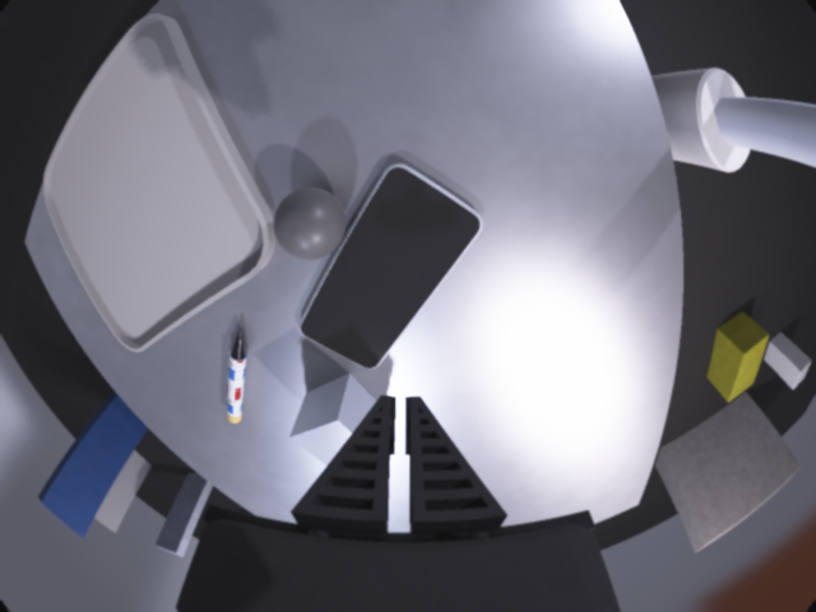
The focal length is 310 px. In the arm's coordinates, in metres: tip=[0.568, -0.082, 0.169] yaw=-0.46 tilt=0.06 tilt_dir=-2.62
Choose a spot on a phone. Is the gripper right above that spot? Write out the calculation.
Phone: pixel (389, 265)
Going straight down, the gripper lands at: (408, 275)
Error right in the image ≈ -0.013 m
Error up in the image ≈ 0.007 m
Image right, in the arm's axes = (cos(yaw), sin(yaw)) = (cos(-0.46), sin(-0.46)) = (0.896, -0.444)
Image up, in the arm's axes = (-sin(yaw), cos(yaw)) = (0.444, 0.896)
Move = error right × image right + error up × image up = -0.013 × (0.896, -0.444) + 0.007 × (0.444, 0.896) = (-0.009, 0.012) m
Goal = tip + move = (0.568, -0.082) + (-0.009, 0.012) = (0.559, -0.070) m
Length of the move = √((-0.009)² + 0.012²) = 0.015 m
Lined up (within 0.02 m)? 0.015 < 0.02, so yes
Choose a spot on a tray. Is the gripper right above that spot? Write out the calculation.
Tray: pixel (154, 190)
Going straight down, the gripper lands at: (408, 275)
Error right in the image ≈ -0.211 m
Error up in the image ≈ 0.074 m
Image right, in the arm's axes = (cos(yaw), sin(yaw)) = (cos(-0.46), sin(-0.46)) = (0.896, -0.444)
Image up, in the arm's axes = (-sin(yaw), cos(yaw)) = (0.444, 0.896)
Move = error right × image right + error up × image up = -0.211 × (0.896, -0.444) + 0.074 × (0.444, 0.896) = (-0.156, 0.160) m
Goal = tip + move = (0.568, -0.082) + (-0.156, 0.160) = (0.412, 0.078) m
Length of the move = √((-0.156)² + 0.160²) = 0.223 m
Lined up (within 0.02 m)? 0.223 ≥ 0.02, so no
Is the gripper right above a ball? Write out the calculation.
Ball: pixel (309, 223)
Going straight down, the gripper lands at: (408, 275)
Error right in the image ≈ -0.055 m
Error up in the image ≈ 0.045 m
Image right, in the arm's axes = (cos(yaw), sin(yaw)) = (cos(-0.46), sin(-0.46)) = (0.896, -0.444)
Image up, in the arm's axes = (-sin(yaw), cos(yaw)) = (0.444, 0.896)
Move = error right × image right + error up × image up = -0.055 × (0.896, -0.444) + 0.045 × (0.444, 0.896) = (-0.029, 0.065) m
Goal = tip + move = (0.568, -0.082) + (-0.029, 0.065) = (0.539, -0.017) m
Length of the move = √((-0.029)² + 0.065²) = 0.071 m
Lined up (within 0.02 m)? 0.071 ≥ 0.02, so no
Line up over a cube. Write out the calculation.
Cube: pixel (330, 416)
Going straight down, the gripper lands at: (408, 275)
Error right in the image ≈ -0.058 m
Error up in the image ≈ -0.102 m
Image right, in the arm's axes = (cos(yaw), sin(yaw)) = (cos(-0.46), sin(-0.46)) = (0.896, -0.444)
Image up, in the arm's axes = (-sin(yaw), cos(yaw)) = (0.444, 0.896)
Move = error right × image right + error up × image up = -0.058 × (0.896, -0.444) + (-0.102) × (0.444, 0.896) = (-0.097, -0.066) m
Goal = tip + move = (0.568, -0.082) + (-0.097, -0.066) = (0.471, -0.148) m
Length of the move = √((-0.097)² + (-0.066)²) = 0.117 m
Lined up before the move (within 0.02 m)? 0.117 ≥ 0.02, so no
